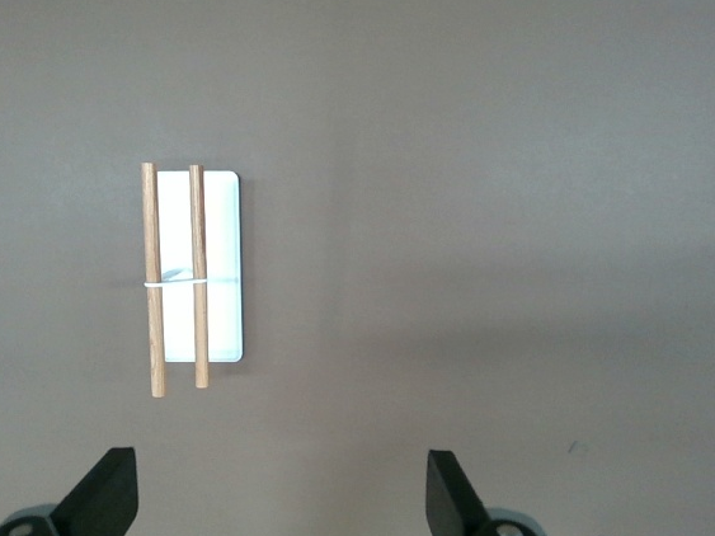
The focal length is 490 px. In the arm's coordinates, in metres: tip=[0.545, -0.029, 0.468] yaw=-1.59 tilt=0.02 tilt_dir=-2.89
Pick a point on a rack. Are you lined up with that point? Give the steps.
Rack: at (194, 271)
Where the gripper would land: (303, 303)
Offset right in the image ≈ -0.116 m
Offset up in the image ≈ 0.049 m
Image right, in the arm's axes = (cos(yaw), sin(yaw)) = (cos(-1.59), sin(-1.59)) = (-0.019, -1.000)
Image up, in the arm's axes = (-sin(yaw), cos(yaw)) = (1.000, -0.019)
Move = offset right · image right + offset up · image up = -0.116 · (-0.019, -1.000) + 0.049 · (1.000, -0.019) = (0.051, 0.115) m
Goal = tip + move = (0.545, -0.029) + (0.051, 0.115) = (0.596, 0.086) m
Length of the move = √(0.051² + 0.115²) = 0.126 m
Lined up (within 0.02 m)? 0.126 ≥ 0.02, so no
